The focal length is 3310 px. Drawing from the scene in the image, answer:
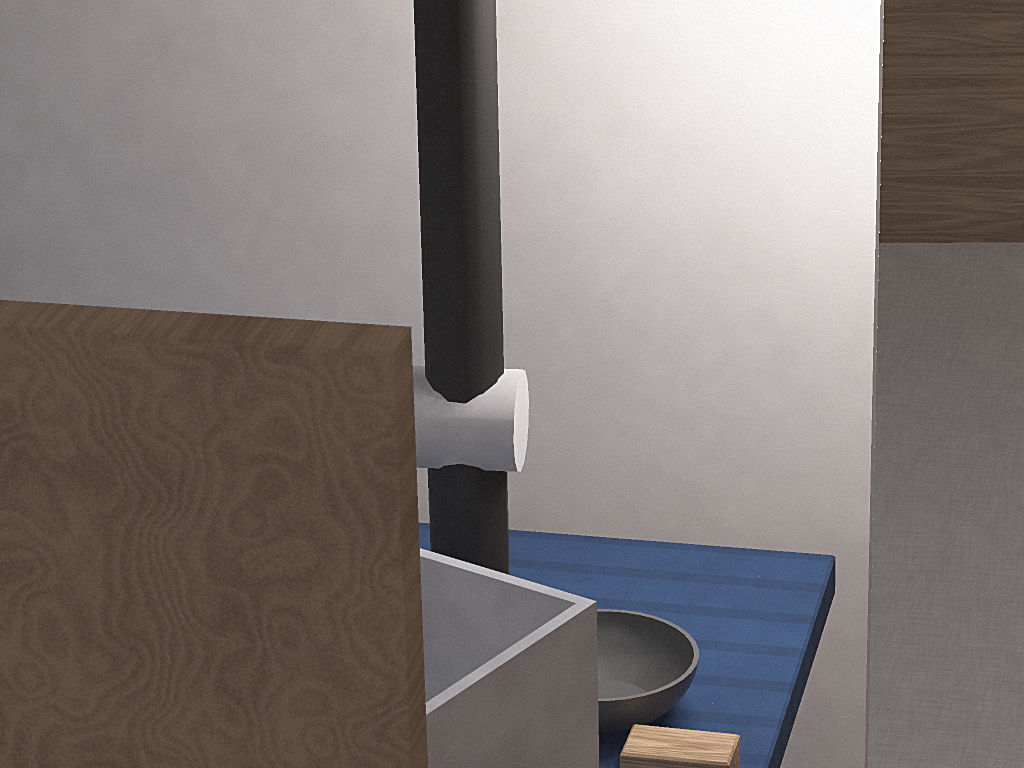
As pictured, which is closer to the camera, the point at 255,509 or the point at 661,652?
the point at 255,509

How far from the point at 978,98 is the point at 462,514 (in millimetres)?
2460

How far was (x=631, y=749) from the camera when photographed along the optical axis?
73.79 inches

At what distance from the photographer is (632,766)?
187.2cm

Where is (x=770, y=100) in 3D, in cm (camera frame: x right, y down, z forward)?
(16.7, -18.3, 214.3)

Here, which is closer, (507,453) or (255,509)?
(255,509)

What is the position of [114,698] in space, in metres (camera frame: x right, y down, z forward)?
(-0.125, 0.099, 1.041)

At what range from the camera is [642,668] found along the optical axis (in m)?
1.989

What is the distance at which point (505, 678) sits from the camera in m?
1.558

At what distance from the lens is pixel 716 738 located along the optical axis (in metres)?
1.884

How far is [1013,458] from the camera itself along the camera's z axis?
3.753 metres

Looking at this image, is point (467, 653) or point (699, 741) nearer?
point (467, 653)

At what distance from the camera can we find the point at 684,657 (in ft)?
6.455

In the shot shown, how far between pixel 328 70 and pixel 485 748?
0.760m

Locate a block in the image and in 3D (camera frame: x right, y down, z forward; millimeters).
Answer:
(679, 748), at (95, 206, 1874)

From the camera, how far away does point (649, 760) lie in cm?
186.8

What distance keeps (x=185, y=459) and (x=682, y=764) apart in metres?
0.905

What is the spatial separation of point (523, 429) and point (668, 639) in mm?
153
